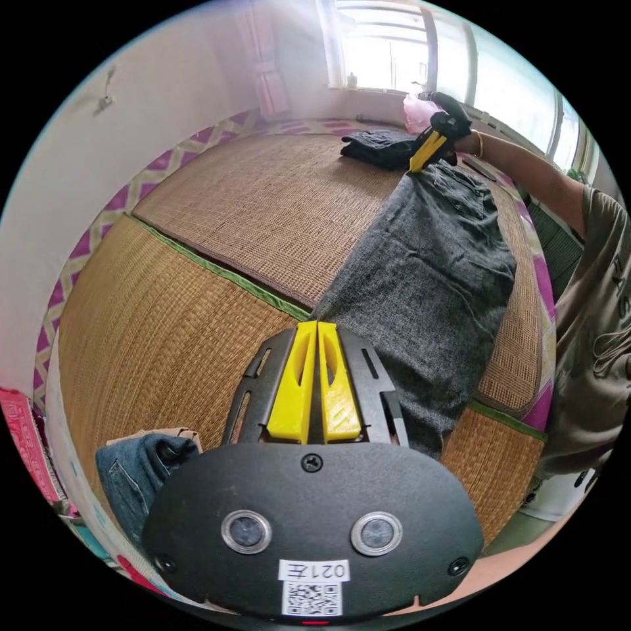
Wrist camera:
Query: Looking at this photo, what's the depth of point <231, 272> (centimetres)?
Result: 43.0 cm
Query: What is the direct line distance between point <231, 272> and point <307, 254> (centimetres)?
Result: 19.6 cm
Query: how far between point <238, 369> and point <167, 219>
In centimetres, please.
Result: 88.9 cm
Query: From the viewpoint of this shot, is point <167, 219> under 30 cm away? True or false?
Result: False
Query: distance from camera to point <238, 369> (centimetres)?
Result: 33.4 cm
Query: distance camera point <307, 254>
In centimetres, please.
Result: 43.9 cm
Query: Please report the distance between the lens and point <392, 188>. In centimetres, please.
Result: 53.9 cm
Query: What depth does the camera see point <176, 277> at (centimetres)?
Result: 45.6 cm
